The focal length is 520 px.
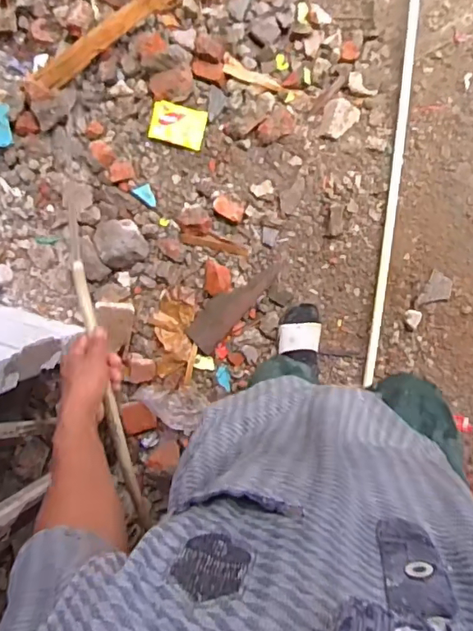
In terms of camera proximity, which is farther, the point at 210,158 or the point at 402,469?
the point at 210,158

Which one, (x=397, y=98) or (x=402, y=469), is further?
(x=397, y=98)

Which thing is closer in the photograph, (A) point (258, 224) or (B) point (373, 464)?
(B) point (373, 464)

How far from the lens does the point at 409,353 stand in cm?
130.9

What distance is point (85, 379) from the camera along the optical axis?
61.9cm

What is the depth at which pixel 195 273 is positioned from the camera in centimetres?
135.3

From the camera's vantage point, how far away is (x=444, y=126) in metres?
1.287

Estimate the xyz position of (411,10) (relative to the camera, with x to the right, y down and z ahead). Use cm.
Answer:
(43.3, -75.4, 127.2)

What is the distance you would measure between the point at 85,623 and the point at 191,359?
1.117 m

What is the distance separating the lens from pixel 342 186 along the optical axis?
1.305 meters

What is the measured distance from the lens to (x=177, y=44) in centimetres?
133.7

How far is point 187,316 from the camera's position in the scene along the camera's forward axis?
4.449ft

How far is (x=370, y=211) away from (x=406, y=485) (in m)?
1.025

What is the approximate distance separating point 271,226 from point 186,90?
0.412 meters

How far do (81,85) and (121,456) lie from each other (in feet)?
3.529

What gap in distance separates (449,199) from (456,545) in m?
1.146

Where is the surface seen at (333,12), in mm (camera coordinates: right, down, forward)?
(256, -795, 1352)

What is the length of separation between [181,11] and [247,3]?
0.577 feet

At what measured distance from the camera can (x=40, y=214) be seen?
1.379m

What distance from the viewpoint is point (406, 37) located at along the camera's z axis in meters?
1.287

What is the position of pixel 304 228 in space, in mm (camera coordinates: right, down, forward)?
(173, -221, 1321)
